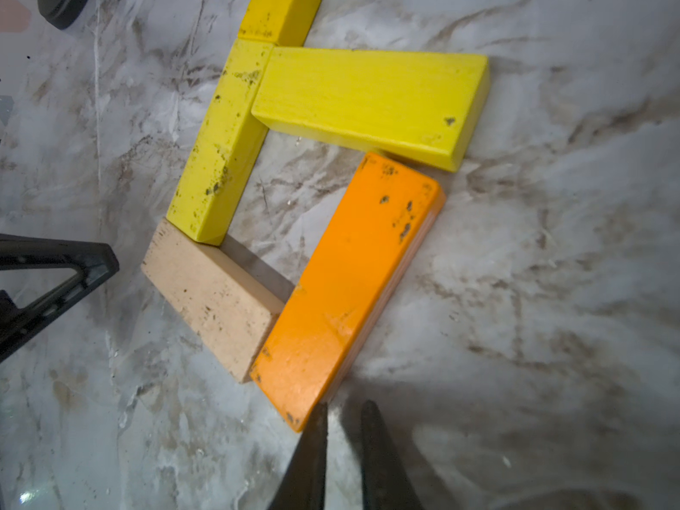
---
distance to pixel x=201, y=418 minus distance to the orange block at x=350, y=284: 4.3 cm
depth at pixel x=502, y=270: 8.4 cm
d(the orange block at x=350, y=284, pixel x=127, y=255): 16.8 cm
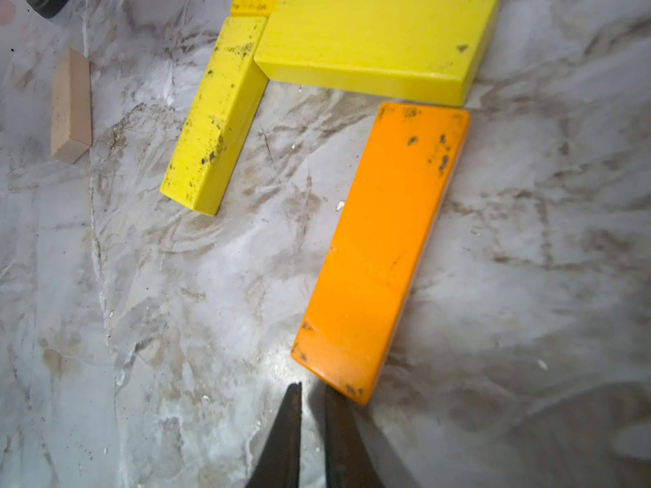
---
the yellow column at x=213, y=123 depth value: 12.5 cm
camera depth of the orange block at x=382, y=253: 8.4 cm
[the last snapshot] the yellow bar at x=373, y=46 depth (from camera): 9.7 cm
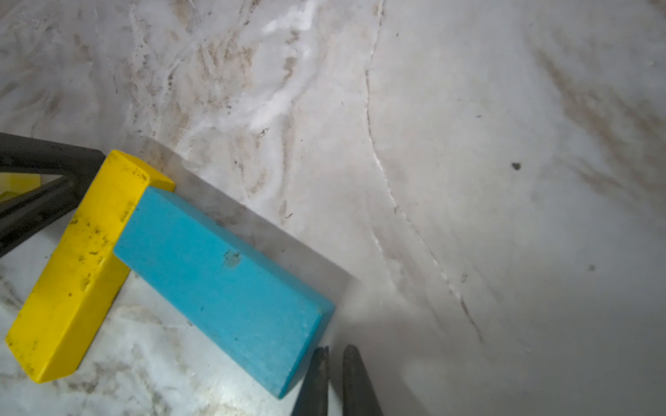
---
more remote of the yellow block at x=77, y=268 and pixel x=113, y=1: pixel x=113, y=1
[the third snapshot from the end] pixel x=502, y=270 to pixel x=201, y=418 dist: 13.9 cm
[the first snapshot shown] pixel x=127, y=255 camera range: 18.7 cm
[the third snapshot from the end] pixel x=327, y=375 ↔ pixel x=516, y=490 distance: 5.8 cm
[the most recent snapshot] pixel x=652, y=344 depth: 7.8 cm
